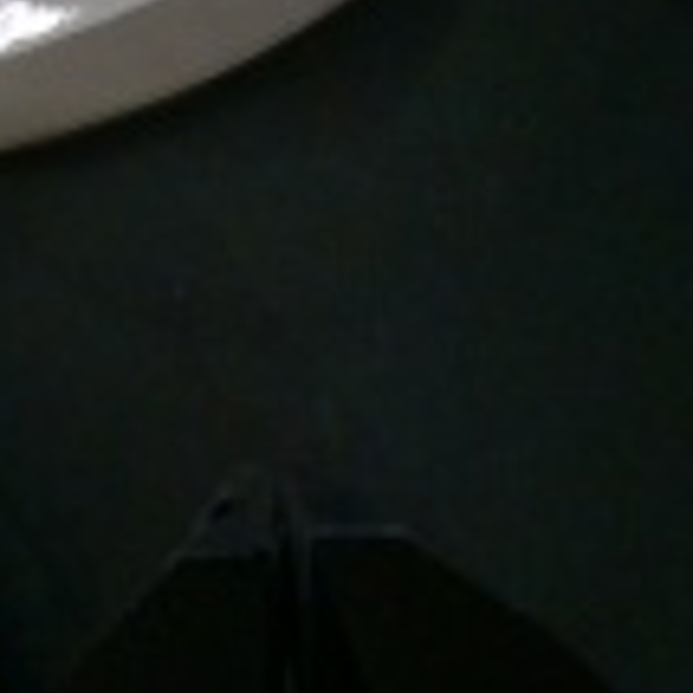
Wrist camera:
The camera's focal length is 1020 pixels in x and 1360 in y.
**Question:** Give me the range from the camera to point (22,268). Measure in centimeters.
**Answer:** 22.1 centimeters

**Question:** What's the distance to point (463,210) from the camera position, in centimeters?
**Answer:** 21.6 centimeters

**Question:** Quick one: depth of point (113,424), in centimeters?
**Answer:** 21.6 centimeters

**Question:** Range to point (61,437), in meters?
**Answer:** 0.216 meters

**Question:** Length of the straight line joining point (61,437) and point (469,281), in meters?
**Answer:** 0.090 meters

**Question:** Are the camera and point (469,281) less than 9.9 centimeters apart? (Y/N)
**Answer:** N

